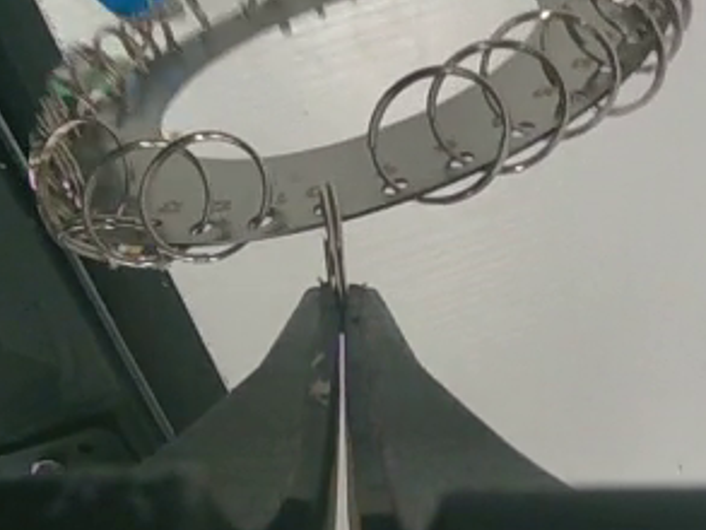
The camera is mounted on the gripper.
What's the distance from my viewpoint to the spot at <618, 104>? Approx. 13.6 in.
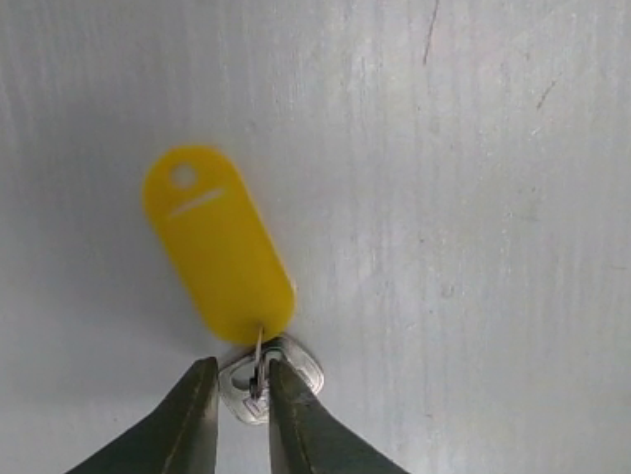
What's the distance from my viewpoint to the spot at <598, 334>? Approx. 6.4 in.
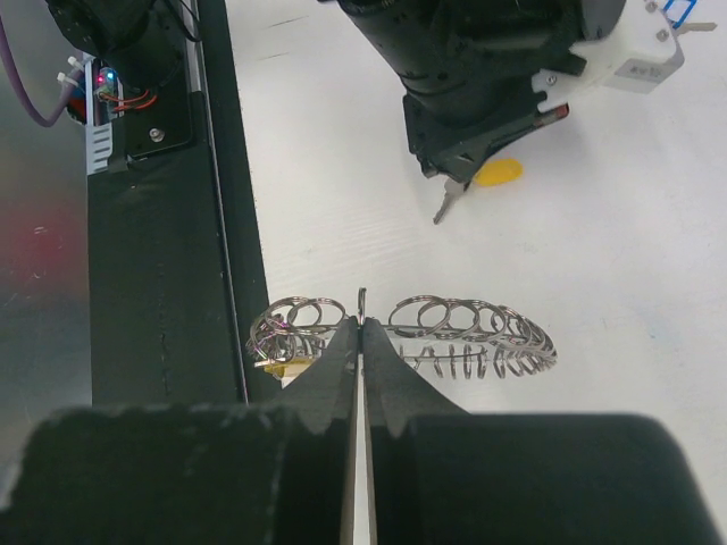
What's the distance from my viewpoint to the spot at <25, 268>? Approx. 16.6 in.
